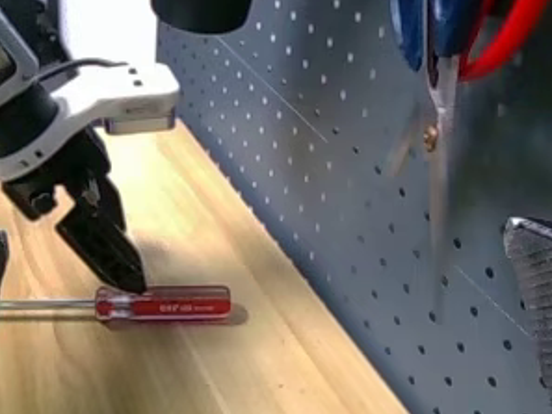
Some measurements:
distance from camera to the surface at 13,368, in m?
Close to 0.418 m.
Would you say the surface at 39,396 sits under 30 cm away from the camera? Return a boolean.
False
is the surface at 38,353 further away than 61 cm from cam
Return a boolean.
False
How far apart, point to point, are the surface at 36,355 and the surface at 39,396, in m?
The distance is about 0.032 m.
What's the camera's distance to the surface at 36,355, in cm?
It's roughly 42.8 cm from the lens.
